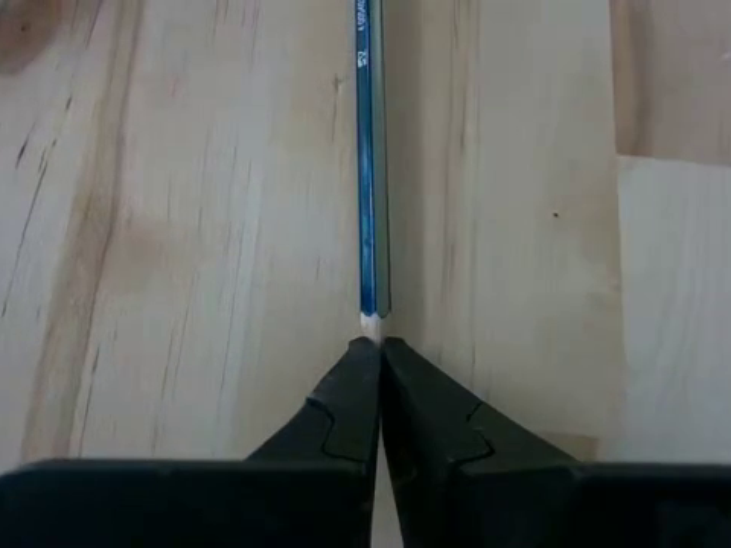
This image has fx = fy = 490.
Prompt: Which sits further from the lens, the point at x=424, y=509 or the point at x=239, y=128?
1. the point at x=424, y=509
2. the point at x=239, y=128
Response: 2. the point at x=239, y=128

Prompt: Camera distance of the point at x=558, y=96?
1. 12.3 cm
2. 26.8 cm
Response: 1. 12.3 cm

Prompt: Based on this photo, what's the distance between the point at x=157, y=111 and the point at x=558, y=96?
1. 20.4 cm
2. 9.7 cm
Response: 2. 9.7 cm

